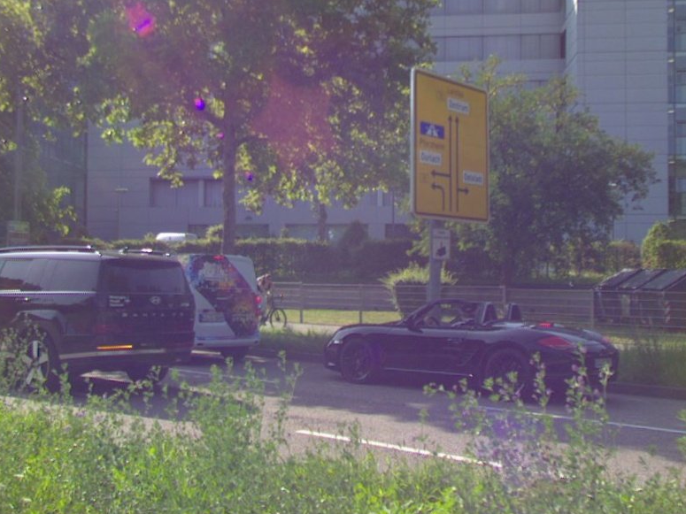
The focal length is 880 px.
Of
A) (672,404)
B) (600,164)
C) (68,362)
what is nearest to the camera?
(68,362)

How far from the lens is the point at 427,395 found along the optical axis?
11.5 meters

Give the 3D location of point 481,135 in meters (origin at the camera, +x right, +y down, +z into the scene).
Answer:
(2.76, -2.36, 17.82)

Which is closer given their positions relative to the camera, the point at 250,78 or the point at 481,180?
the point at 481,180

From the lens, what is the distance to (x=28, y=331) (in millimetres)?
7133

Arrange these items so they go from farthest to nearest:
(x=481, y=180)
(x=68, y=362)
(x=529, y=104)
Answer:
(x=529, y=104), (x=481, y=180), (x=68, y=362)

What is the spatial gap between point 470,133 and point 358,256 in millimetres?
23297

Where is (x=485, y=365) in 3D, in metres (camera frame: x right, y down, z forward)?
(1.77, 1.32, 11.18)

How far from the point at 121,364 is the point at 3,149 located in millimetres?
23814

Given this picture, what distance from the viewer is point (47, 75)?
1977 cm

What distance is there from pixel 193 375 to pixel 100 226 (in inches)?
2576

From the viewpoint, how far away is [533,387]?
10.8 meters

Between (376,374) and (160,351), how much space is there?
378 cm

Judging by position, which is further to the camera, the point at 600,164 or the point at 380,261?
the point at 380,261

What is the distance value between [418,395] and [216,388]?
2667 mm

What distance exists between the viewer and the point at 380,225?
65807 mm

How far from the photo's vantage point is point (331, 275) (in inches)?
1615

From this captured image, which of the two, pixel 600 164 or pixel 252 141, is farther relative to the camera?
pixel 600 164

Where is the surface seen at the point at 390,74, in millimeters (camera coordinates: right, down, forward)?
(968, -3681, 18355)

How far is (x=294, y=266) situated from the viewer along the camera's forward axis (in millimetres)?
40854

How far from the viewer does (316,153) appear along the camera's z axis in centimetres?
2416

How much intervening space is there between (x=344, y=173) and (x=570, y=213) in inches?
380

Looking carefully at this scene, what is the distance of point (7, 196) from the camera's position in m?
29.3
